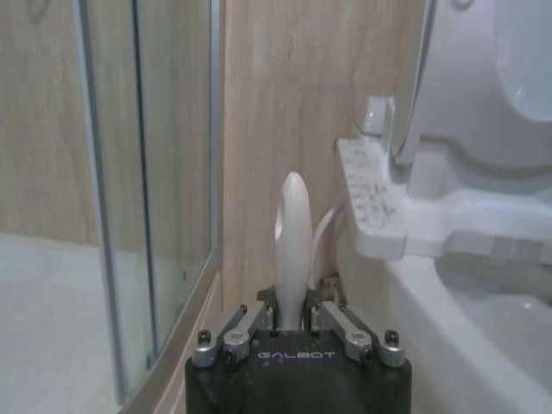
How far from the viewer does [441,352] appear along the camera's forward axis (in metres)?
0.338

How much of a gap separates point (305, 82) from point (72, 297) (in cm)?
81.1

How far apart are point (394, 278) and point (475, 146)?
0.223 metres

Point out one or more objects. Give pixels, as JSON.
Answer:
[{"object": "toilet brush", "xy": [291, 251]}]

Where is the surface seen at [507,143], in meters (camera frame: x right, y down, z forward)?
(0.370, -0.081, 0.453)

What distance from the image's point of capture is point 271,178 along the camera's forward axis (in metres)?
0.858

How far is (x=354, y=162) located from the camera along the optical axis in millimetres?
515

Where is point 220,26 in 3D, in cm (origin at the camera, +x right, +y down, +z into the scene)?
(-15.4, -35.5, 72.1)

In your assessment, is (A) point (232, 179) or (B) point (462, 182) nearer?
(B) point (462, 182)

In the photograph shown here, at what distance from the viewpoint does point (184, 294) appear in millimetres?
699

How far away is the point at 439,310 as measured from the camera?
36.4cm

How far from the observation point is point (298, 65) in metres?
0.780

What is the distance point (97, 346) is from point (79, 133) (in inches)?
20.16

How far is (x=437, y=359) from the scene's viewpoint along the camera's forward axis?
0.342 metres

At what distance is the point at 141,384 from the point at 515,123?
2.373ft

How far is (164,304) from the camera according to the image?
597mm

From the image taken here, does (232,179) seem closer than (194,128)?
No

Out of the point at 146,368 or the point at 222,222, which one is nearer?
the point at 146,368
